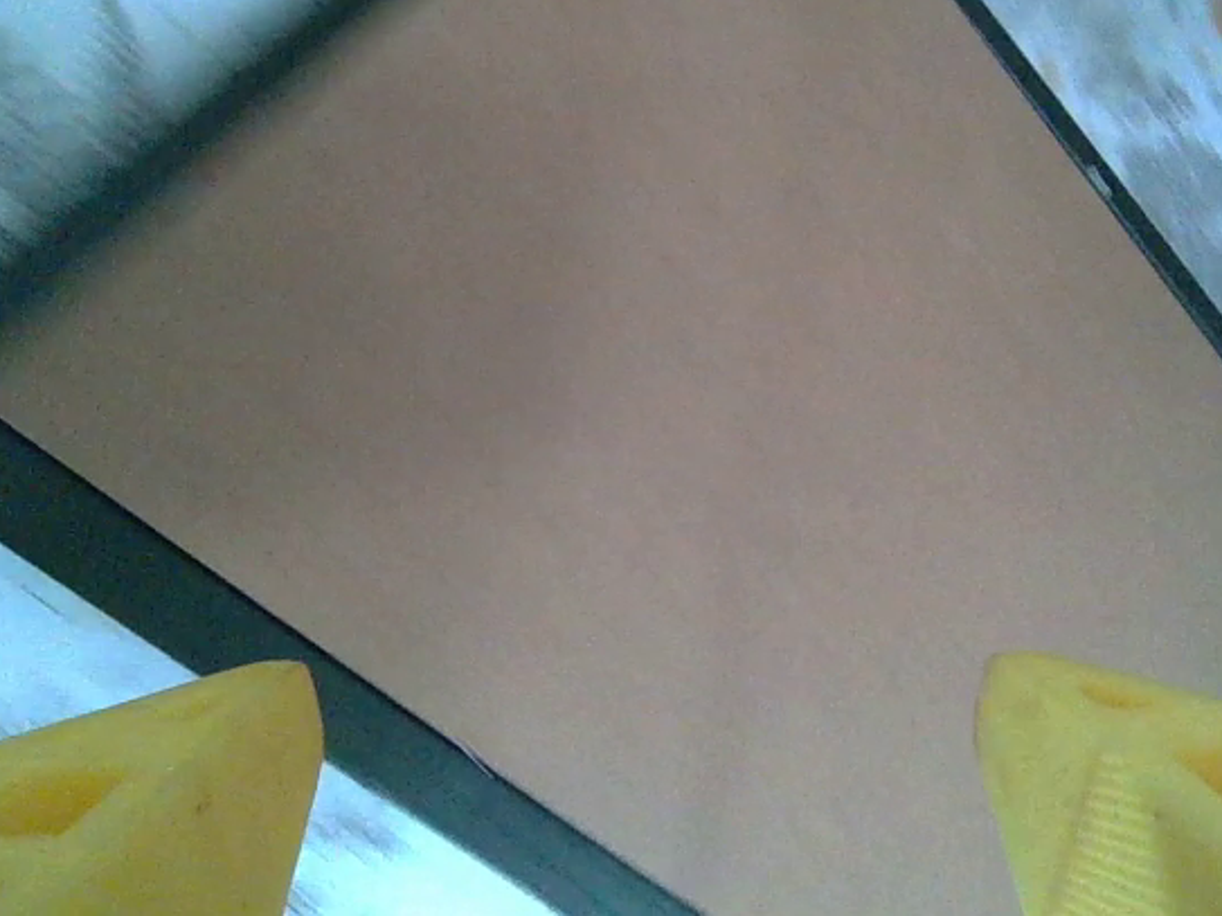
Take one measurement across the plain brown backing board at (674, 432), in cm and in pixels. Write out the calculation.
True size: about 28.3 cm
Edge pixels: (339, 47), (975, 776)
Apparent size = sqrt((975 - 339)^2 + (776 - 47)^2) = 967 px
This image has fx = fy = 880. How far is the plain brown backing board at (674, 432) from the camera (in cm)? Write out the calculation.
Depth = focal length * true size / apparent size = 880 * 28.3 / 967 = 25.8 cm
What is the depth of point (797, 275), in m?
0.278
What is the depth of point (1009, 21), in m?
0.370
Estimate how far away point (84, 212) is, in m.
0.178
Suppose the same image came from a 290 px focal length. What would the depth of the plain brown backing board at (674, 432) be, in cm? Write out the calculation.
Depth = focal length * true size / apparent size = 290 * 28.3 / 967 = 8.5 cm
